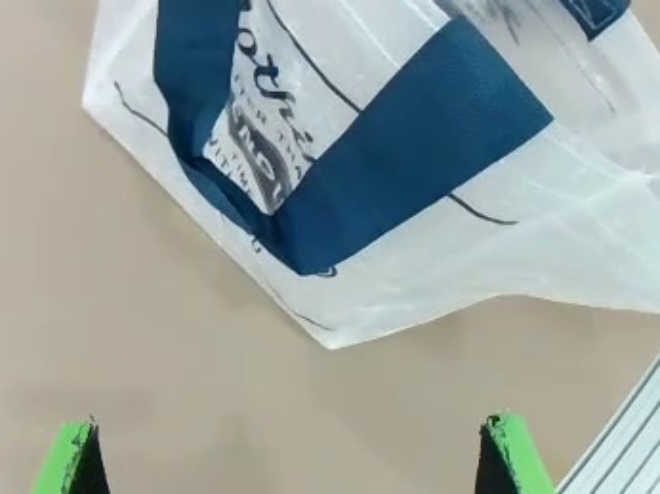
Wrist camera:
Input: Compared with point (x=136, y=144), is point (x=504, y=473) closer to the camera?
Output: yes
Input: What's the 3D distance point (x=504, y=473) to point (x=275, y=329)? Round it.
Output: 14 inches
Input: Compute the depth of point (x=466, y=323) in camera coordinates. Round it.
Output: 19 inches
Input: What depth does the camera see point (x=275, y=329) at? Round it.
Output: 18 inches
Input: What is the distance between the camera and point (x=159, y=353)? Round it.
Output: 17 inches
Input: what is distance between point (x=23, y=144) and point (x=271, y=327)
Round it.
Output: 9 inches
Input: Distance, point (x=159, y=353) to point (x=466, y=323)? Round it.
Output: 9 inches
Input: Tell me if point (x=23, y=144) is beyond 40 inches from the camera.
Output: no
